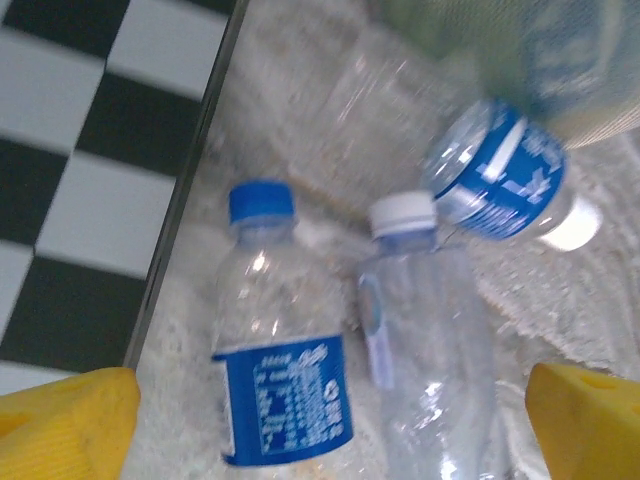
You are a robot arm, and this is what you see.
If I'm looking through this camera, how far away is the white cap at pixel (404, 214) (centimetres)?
Approximately 18.4 centimetres
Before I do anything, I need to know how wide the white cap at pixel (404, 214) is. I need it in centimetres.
Approximately 1.8 centimetres
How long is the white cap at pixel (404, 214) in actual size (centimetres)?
Approximately 3.2 centimetres
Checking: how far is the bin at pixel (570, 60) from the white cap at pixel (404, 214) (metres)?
Approximately 0.097 metres
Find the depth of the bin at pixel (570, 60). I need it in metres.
Approximately 0.169 metres
